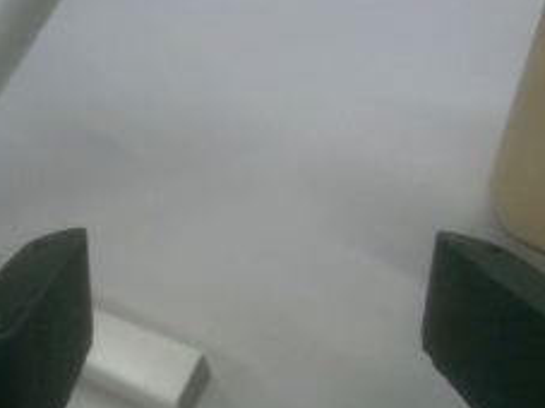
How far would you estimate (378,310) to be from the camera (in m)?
0.186

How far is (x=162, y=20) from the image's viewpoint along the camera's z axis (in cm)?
32.7

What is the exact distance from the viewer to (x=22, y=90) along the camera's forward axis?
0.296 metres

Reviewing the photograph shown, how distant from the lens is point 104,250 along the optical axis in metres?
0.214

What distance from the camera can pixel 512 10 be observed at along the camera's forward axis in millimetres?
293

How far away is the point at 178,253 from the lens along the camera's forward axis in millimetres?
209

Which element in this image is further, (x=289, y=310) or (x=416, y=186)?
(x=416, y=186)

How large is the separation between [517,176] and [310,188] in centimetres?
8.0

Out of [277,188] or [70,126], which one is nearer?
[277,188]

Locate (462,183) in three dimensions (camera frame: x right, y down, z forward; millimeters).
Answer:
(75, -8, 220)

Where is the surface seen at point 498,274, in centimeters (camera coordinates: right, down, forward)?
(3.5, 1.1, 8.6)

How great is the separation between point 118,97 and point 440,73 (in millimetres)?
165

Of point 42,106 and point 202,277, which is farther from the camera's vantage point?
point 42,106

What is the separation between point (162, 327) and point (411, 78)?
170 millimetres

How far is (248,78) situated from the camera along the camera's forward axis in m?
0.279

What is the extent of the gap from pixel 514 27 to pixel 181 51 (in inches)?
6.93

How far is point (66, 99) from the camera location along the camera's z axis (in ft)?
0.937
